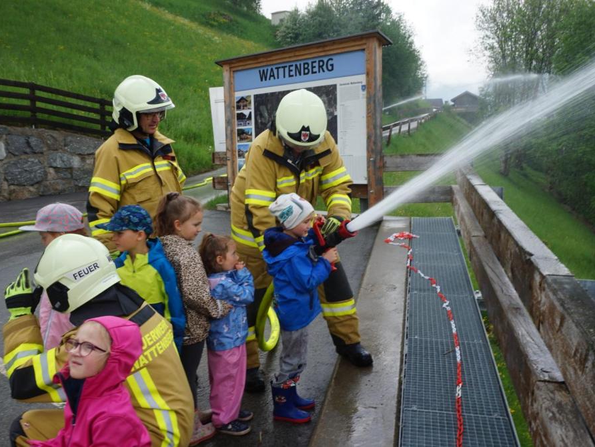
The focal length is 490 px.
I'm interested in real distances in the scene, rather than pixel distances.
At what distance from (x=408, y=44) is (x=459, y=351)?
160 feet

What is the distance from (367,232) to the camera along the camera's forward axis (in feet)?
27.4

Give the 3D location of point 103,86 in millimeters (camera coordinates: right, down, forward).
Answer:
(-7109, -5000, 17872)

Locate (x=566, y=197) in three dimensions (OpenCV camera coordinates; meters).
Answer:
(19.32, -1.87, 34.81)

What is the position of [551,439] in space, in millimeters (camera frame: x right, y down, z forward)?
(1071, 910, 2042)

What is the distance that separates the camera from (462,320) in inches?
168

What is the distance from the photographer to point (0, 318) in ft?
16.4

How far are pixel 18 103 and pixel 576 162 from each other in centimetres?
3143

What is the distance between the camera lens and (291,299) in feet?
10.3

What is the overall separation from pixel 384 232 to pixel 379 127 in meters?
1.70

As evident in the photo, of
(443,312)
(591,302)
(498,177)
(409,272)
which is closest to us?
(591,302)

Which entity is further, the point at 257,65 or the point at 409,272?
the point at 257,65

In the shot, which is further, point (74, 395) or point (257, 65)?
point (257, 65)

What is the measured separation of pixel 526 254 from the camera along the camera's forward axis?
111 inches

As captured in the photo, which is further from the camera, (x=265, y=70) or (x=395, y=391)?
(x=265, y=70)

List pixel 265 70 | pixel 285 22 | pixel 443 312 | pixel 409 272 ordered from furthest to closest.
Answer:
pixel 285 22 → pixel 265 70 → pixel 409 272 → pixel 443 312

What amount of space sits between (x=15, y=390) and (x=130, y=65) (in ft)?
76.7

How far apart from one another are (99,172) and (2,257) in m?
5.11

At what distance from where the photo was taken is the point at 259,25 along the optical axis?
53630 millimetres

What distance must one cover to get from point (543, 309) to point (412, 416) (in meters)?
1.12

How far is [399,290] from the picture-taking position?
5.19 m

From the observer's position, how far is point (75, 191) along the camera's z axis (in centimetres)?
1350

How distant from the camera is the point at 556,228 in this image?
95.0 feet
